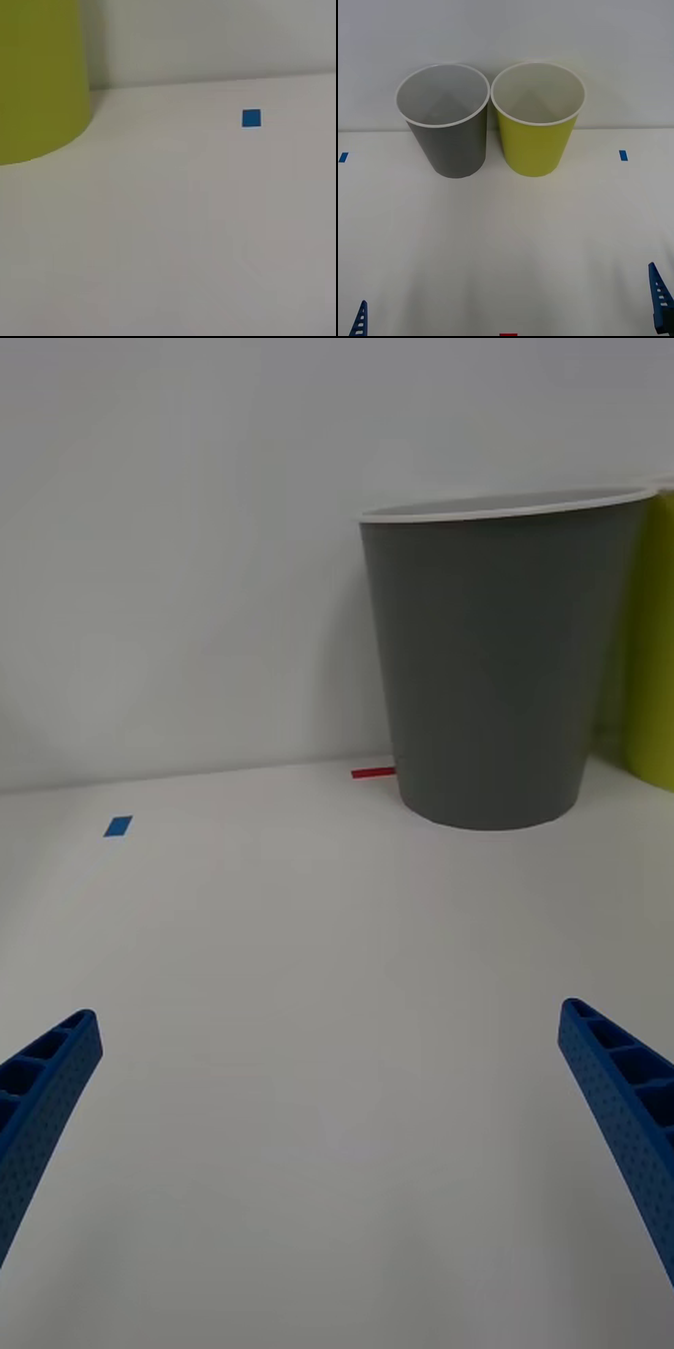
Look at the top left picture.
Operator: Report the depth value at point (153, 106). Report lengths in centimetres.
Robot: 56.1
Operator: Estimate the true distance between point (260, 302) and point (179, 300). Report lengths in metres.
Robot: 0.050
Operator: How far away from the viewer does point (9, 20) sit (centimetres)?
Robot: 40.5
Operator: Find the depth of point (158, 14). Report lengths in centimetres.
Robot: 56.4
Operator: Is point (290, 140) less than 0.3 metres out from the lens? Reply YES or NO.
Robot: NO.
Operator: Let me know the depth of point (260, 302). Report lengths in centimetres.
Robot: 30.8
